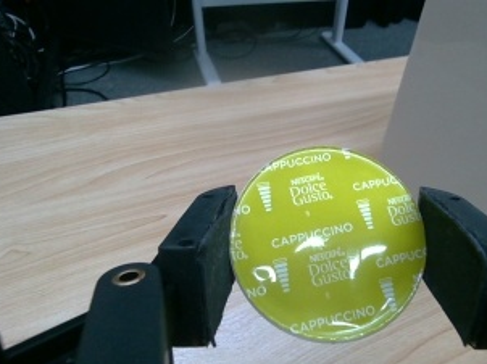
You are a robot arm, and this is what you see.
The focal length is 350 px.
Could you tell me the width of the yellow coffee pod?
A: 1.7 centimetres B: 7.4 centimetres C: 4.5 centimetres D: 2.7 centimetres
C
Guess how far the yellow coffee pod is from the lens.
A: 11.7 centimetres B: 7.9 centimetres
B
